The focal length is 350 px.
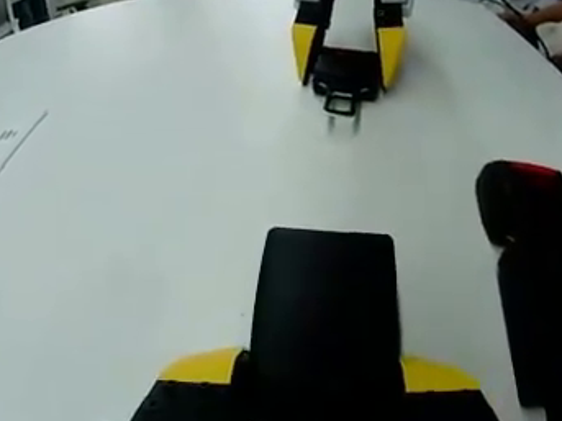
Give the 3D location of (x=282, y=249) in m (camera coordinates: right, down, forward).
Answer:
(0.001, 0.013, 0.117)

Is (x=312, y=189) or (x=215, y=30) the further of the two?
(x=215, y=30)

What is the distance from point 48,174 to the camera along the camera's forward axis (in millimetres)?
208

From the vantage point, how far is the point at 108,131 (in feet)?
0.776

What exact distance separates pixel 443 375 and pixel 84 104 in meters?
0.328

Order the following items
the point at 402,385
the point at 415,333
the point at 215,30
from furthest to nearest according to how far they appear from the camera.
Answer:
the point at 215,30 > the point at 415,333 > the point at 402,385

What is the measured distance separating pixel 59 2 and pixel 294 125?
4.189 m

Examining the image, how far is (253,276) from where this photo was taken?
0.501 ft

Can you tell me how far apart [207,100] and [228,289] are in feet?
0.540

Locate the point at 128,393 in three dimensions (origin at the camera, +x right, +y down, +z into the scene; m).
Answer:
(-0.062, 0.073, 0.116)

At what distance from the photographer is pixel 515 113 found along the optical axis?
0.788 ft

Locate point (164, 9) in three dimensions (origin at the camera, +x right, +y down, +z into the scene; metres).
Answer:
(-0.201, -0.329, 0.485)

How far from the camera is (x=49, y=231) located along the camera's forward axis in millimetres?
173

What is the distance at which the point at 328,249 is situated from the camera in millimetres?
116

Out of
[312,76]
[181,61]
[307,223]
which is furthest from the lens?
[181,61]

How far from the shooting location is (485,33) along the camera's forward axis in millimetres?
388

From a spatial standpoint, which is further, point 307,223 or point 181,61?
point 181,61

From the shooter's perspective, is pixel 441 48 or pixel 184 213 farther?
pixel 441 48

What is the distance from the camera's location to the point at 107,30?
0.435 m

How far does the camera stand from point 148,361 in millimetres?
126

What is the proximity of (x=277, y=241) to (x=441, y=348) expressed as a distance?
0.263ft

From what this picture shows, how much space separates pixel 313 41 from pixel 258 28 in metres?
0.158

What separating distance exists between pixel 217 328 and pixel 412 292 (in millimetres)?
85
